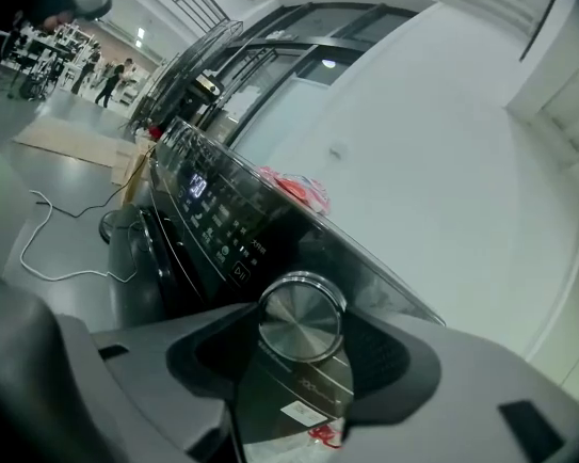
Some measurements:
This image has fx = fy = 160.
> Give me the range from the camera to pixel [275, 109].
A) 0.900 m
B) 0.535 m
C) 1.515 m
C)
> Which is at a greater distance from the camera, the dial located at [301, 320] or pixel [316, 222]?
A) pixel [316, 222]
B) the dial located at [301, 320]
A)
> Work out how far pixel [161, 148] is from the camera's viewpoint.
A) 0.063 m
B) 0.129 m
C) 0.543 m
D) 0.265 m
D)
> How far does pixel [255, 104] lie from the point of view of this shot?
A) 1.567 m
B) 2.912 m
A)
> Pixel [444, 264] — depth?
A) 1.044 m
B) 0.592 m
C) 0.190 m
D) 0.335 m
B)
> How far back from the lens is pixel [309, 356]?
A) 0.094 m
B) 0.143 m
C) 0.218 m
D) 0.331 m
A)
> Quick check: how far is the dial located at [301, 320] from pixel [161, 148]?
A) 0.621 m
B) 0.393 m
B)
